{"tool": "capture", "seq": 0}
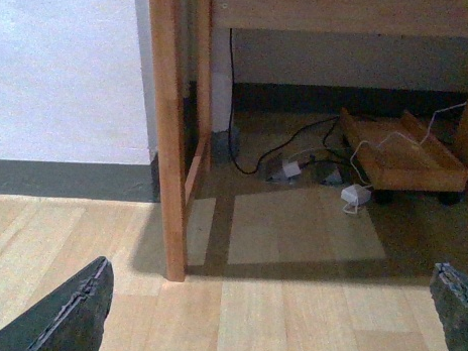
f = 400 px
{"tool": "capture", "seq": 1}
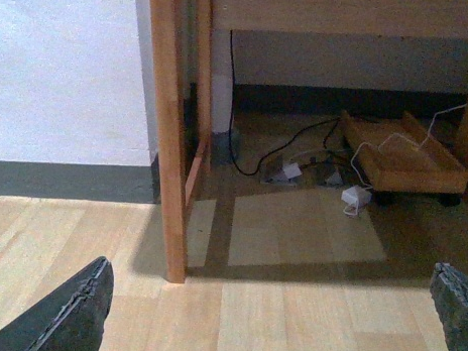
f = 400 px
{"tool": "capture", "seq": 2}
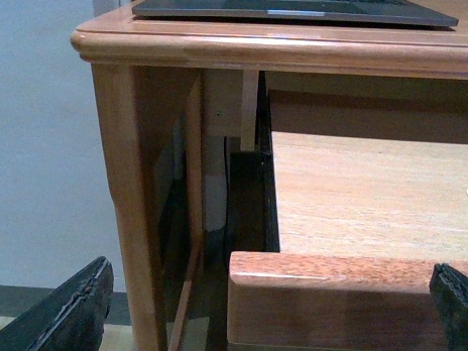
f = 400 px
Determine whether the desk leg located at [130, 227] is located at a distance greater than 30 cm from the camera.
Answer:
Yep.
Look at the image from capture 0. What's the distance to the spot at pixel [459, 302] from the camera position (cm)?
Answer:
8.7
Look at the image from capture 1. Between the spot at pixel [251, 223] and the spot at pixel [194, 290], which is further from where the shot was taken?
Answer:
spot at pixel [251, 223]
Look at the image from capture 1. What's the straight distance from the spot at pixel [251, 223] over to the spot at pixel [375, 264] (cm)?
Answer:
29.9
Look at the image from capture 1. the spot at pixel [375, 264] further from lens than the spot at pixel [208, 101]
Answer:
Nope.
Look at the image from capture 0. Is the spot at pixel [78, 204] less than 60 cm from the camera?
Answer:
Nope.
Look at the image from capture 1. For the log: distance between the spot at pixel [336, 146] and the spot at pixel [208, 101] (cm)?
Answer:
50.8
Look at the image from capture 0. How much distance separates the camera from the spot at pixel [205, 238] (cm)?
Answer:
92.0
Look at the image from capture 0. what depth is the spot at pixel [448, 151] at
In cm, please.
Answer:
109.7
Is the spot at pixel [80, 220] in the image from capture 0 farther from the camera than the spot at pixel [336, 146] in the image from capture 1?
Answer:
Nope.
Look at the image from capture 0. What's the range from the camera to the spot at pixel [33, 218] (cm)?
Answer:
98.2
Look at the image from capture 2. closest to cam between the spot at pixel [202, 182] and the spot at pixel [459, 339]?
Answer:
spot at pixel [459, 339]
